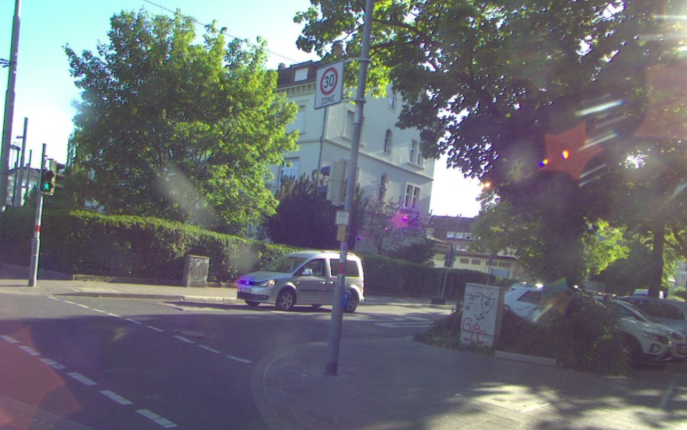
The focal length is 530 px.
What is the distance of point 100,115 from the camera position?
2033cm

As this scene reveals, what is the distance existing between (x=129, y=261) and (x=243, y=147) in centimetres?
627

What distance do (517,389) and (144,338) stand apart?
227 inches

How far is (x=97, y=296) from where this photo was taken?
12964 millimetres

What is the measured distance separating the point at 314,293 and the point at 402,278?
12.8m

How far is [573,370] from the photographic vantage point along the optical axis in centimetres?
1019

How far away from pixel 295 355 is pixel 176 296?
25.4 feet

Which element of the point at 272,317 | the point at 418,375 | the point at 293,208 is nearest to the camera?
the point at 418,375

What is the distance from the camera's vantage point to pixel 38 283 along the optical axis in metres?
13.6

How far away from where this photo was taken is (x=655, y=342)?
12.2 m

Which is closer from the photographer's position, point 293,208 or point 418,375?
point 418,375

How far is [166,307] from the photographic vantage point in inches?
489

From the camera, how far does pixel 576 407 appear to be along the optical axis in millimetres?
7009

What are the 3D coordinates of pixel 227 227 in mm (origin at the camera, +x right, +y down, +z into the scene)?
(-4763, 491, 21232)

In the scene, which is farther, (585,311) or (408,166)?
(408,166)

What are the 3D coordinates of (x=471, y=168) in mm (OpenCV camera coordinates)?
(2438, -842, 10488)

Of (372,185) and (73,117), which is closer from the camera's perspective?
(73,117)

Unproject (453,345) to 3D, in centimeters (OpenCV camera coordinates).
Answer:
(237, 271, 1141)

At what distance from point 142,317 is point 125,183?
11471mm

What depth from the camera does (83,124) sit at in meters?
18.6

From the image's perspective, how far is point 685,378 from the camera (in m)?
11.5

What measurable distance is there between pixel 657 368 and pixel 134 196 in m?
18.1

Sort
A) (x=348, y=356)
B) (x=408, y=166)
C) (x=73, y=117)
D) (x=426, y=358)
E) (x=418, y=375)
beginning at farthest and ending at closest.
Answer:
(x=408, y=166)
(x=73, y=117)
(x=426, y=358)
(x=348, y=356)
(x=418, y=375)
